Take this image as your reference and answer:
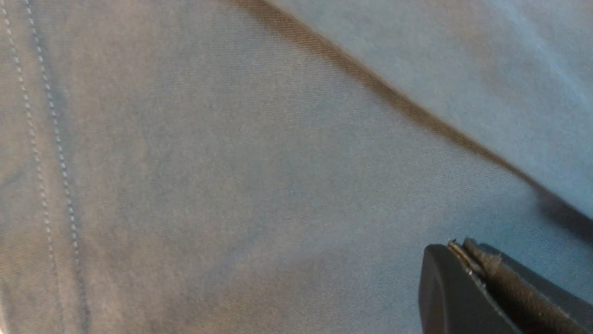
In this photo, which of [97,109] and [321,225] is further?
[321,225]

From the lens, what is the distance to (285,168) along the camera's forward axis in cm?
15.6

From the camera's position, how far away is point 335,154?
16.3cm

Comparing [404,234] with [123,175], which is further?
[404,234]

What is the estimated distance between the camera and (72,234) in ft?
0.43

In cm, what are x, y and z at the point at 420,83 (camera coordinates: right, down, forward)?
(5.1, -3.7, 17.3)

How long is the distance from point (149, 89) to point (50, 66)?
28mm

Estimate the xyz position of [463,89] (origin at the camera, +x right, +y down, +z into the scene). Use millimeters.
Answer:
(72, -36, 182)

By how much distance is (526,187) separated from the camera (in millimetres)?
198

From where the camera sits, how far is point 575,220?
0.21 meters

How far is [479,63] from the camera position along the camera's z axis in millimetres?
184

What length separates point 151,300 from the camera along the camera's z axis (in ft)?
0.47

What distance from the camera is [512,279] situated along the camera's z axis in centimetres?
9.7

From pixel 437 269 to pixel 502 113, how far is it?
0.380 ft

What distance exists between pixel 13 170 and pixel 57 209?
17 mm

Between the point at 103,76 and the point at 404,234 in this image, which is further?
the point at 404,234

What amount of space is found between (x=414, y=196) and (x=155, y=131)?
10.7 centimetres

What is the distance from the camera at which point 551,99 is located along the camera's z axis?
0.20 metres

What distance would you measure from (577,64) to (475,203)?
0.293 ft

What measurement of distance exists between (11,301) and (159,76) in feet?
0.27

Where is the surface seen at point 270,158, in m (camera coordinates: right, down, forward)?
(-0.010, -0.005, 0.153)
